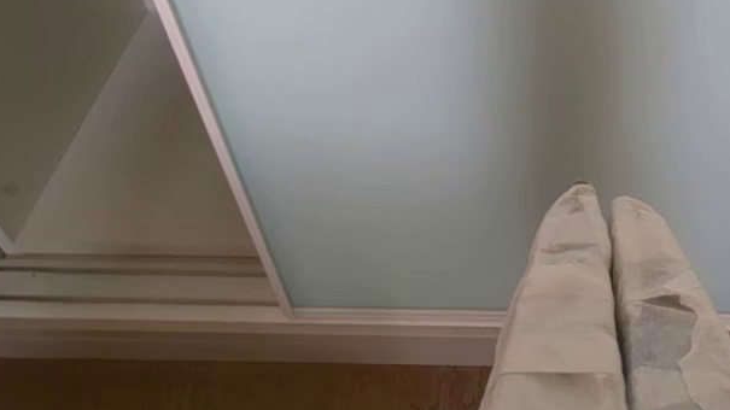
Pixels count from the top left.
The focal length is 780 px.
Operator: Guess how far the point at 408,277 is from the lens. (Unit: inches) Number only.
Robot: 32.3
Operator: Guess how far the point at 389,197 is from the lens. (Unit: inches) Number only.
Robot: 28.9
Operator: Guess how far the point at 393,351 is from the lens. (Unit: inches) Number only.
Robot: 35.3
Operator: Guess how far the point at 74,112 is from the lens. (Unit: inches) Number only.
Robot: 44.5
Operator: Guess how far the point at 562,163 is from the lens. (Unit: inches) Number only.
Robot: 26.4
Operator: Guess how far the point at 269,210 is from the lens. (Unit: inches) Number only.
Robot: 30.4
